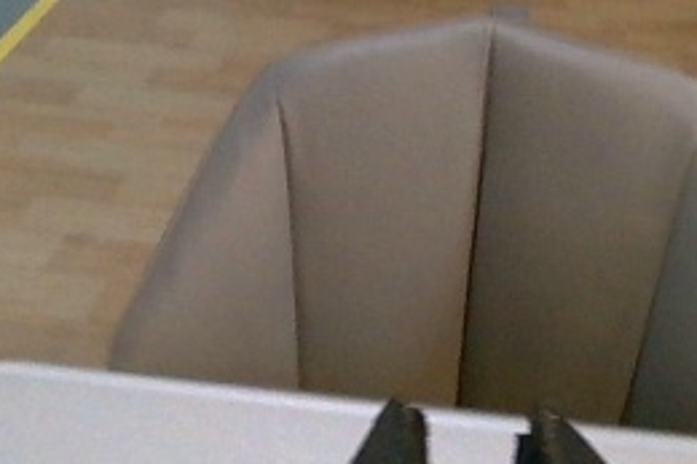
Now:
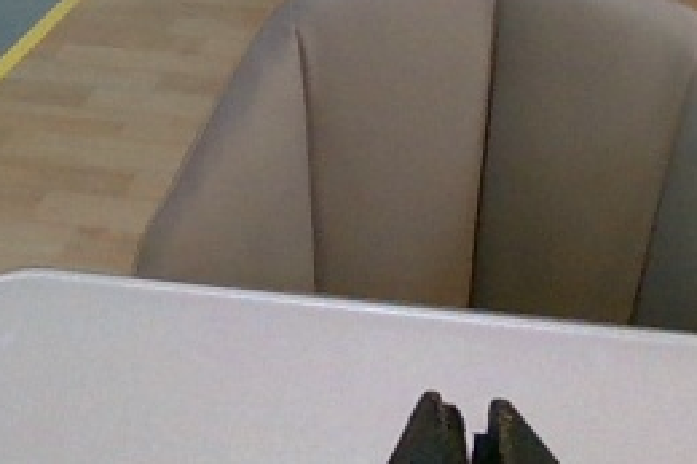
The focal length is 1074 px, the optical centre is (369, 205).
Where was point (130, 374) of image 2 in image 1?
out of view
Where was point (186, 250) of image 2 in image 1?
[163, 338]
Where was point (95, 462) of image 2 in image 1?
out of view
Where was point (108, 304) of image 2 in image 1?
[80, 403]
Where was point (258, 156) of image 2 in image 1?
[238, 237]
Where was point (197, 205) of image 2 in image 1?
[174, 289]
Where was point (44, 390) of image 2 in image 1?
out of view
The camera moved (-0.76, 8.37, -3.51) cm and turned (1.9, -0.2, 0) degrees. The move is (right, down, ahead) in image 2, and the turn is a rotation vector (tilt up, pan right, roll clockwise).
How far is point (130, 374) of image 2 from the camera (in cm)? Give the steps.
Match in image 1: out of view, so can't triangulate
Depth by eye ≈ 65.5 cm
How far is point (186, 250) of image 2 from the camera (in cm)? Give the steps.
Match in image 1: (163, 338)
Lens distortion: small
With the camera's turn undone = (163, 338) rotated by (-1.9, 0.2, 0) degrees = (166, 374)
Disparity in y = 374 − 250 = 124 px
Pixels from centre = 374 − 205 = 169 px
Depth = (focal length × move down − pixels from centre × move ahead) ÷ disparity = (1074 × 8.37 − 169 × (-3.51)) ÷ 124 = (8989.38 − (-593.19)) ÷ 124 = 9582.57 ÷ 124 = 77.3 cm
